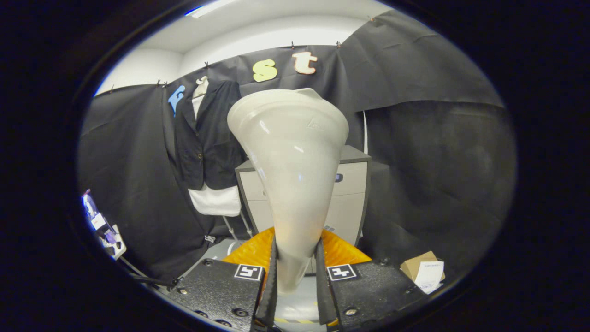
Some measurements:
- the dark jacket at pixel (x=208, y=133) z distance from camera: 60.0 cm
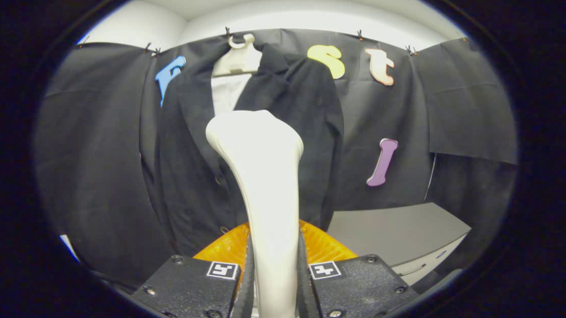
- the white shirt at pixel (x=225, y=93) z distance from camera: 29.6 cm
